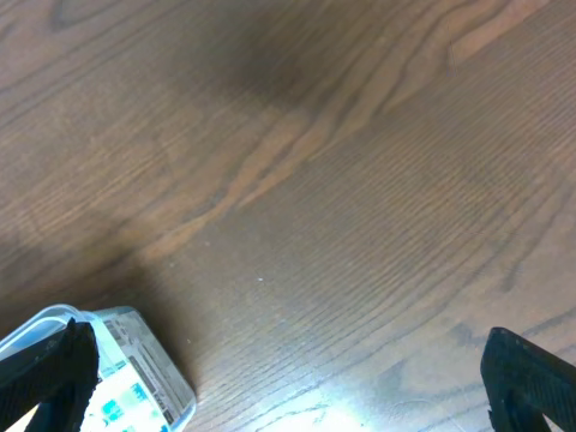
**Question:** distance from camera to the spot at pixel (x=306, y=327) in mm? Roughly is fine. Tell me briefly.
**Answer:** Somewhere near 328 millimeters.

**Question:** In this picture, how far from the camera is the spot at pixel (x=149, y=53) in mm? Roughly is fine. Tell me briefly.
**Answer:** 365 millimeters or so.

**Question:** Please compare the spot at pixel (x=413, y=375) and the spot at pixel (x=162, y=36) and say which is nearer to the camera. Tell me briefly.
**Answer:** Looks like the spot at pixel (x=413, y=375).

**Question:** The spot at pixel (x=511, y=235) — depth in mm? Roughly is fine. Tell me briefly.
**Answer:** Around 316 millimeters.

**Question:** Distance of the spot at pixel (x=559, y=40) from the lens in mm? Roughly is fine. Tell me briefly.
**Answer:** Looks like 324 millimeters.

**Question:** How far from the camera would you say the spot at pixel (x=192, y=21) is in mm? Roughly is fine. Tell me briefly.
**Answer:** It's about 363 millimeters away.

